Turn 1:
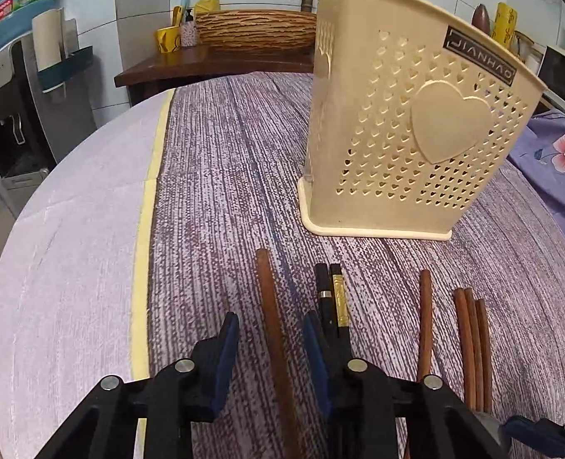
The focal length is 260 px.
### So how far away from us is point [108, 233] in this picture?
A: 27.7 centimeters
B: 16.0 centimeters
B: 16.0 centimeters

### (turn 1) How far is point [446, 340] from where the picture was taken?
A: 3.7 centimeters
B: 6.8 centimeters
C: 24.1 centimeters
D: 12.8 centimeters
D: 12.8 centimeters

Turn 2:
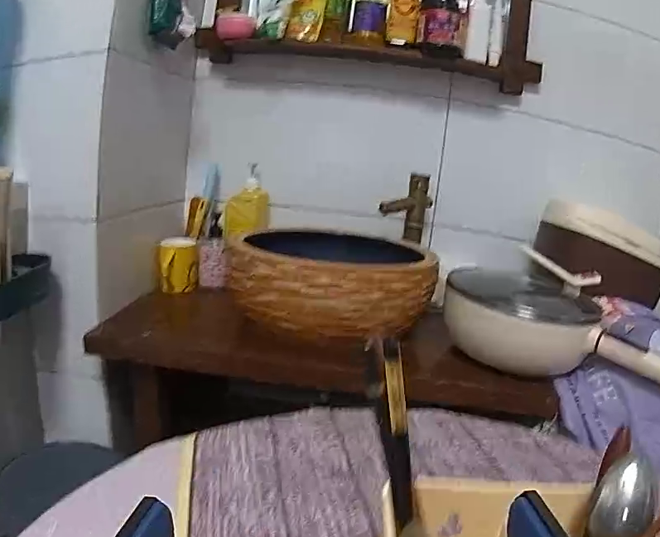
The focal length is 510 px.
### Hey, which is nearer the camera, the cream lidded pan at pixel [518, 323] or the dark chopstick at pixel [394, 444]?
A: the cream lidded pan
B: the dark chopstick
B: the dark chopstick

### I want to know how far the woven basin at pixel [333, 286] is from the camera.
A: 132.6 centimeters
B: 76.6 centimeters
B: 76.6 centimeters

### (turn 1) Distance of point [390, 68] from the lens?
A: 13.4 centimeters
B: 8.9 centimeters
B: 8.9 centimeters

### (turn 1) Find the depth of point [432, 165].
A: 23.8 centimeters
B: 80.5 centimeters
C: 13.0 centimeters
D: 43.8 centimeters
C: 13.0 centimeters

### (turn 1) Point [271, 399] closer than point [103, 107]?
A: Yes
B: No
A: Yes

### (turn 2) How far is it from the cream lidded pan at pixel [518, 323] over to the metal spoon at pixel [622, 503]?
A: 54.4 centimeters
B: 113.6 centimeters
A: 54.4 centimeters

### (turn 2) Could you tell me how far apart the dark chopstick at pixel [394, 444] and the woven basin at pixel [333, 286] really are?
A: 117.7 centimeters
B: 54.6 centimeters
B: 54.6 centimeters

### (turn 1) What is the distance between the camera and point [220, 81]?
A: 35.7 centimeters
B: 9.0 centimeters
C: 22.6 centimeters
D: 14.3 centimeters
A: 35.7 centimeters

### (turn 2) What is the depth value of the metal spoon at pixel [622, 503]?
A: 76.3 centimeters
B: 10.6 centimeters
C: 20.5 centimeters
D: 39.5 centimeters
C: 20.5 centimeters

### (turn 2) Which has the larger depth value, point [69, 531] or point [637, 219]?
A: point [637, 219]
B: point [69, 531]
A: point [637, 219]

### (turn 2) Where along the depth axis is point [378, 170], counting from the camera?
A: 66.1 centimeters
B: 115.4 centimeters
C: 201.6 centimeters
B: 115.4 centimeters

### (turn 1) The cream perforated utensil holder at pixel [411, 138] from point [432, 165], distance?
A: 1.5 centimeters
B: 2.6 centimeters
B: 2.6 centimeters

